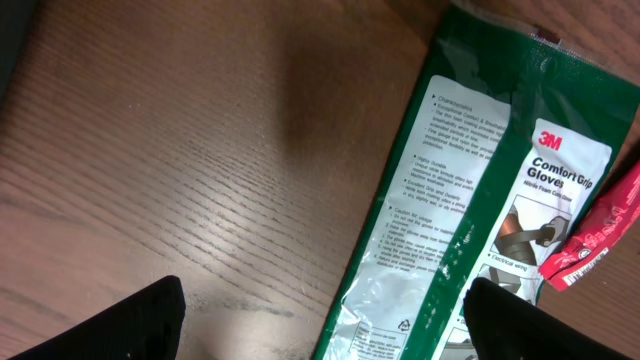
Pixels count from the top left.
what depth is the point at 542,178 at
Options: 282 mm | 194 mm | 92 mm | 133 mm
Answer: 194 mm
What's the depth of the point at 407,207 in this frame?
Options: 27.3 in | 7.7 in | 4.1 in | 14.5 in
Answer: 7.7 in
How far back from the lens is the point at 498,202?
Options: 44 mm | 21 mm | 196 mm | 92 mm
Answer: 196 mm
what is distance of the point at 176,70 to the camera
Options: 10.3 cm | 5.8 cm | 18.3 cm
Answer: 18.3 cm
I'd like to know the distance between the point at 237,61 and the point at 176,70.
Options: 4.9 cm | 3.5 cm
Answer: 3.5 cm
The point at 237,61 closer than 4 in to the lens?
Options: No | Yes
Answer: No
